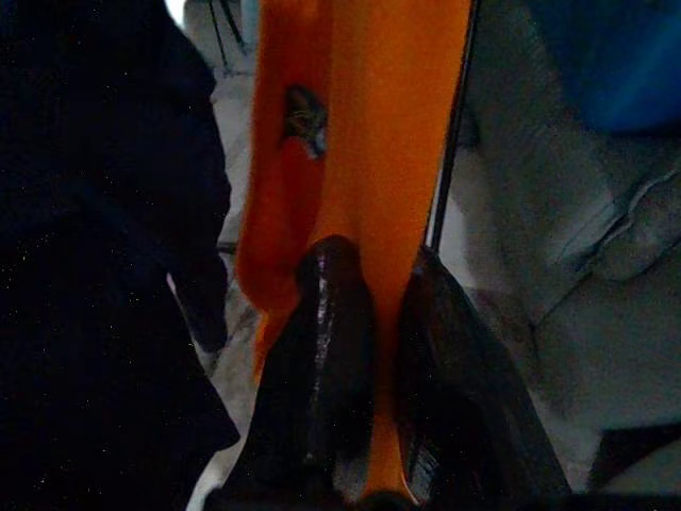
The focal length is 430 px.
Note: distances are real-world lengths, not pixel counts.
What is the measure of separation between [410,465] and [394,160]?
0.049 m

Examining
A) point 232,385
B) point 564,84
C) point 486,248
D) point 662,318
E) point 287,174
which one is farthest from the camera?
point 486,248

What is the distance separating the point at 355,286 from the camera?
0.069 metres

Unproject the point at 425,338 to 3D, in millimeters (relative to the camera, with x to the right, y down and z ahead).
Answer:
(13, 13, 64)

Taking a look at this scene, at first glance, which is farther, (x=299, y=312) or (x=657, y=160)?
(x=657, y=160)

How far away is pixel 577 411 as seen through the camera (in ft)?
2.021

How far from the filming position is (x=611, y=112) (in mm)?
444

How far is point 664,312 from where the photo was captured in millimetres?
428

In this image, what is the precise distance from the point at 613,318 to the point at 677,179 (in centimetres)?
18.0

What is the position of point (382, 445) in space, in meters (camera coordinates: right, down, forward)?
(0.008, 0.034, 0.076)

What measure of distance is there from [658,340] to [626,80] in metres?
0.261

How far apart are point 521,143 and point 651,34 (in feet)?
0.854

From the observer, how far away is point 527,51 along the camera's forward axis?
616mm

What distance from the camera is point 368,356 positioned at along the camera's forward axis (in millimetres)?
63

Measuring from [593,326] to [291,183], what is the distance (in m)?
0.542

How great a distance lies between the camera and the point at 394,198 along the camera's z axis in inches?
2.64

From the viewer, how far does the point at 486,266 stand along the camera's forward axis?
0.881 m

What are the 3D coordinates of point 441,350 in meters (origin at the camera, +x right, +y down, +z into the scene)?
(0.014, 0.014, 0.062)

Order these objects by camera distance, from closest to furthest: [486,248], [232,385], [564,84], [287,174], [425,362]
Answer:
[425,362] → [287,174] → [564,84] → [232,385] → [486,248]

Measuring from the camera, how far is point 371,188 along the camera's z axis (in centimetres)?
6.9

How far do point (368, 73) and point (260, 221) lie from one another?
0.283ft

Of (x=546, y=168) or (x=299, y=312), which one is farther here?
(x=546, y=168)
